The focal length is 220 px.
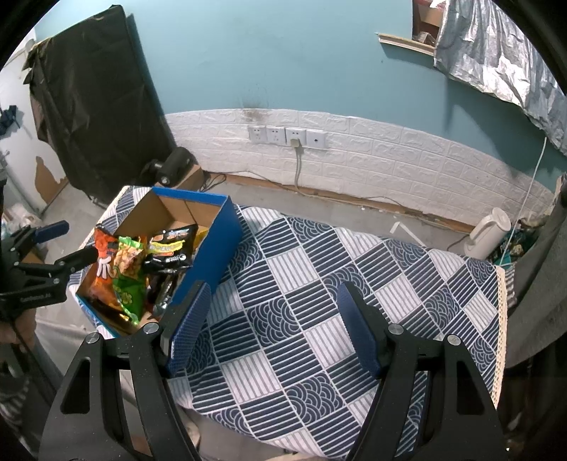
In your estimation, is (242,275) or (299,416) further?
(242,275)

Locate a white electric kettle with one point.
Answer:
[490,234]

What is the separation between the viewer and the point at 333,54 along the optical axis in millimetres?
510

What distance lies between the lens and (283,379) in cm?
28.1

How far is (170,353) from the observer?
6.6 centimetres

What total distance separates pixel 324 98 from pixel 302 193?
479 mm

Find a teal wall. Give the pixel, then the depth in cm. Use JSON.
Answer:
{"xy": [283, 53], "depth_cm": 56.3}

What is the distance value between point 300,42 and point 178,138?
83.4 centimetres

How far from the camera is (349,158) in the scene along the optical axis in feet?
2.640

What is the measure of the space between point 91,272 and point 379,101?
2.996 feet

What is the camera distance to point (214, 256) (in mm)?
360

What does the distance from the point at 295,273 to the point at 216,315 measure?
161mm

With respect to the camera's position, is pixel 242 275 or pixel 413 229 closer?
pixel 242 275

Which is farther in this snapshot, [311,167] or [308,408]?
[311,167]

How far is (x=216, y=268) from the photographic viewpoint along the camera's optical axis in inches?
14.85

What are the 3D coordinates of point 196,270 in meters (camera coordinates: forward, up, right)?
(0.314, -0.061, -0.117)

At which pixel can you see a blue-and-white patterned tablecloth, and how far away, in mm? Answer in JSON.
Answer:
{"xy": [373, 273], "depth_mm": 373}

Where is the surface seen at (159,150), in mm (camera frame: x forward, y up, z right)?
(1012, 429, -617)

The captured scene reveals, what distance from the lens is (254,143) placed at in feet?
3.041

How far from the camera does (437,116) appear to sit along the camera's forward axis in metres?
0.508
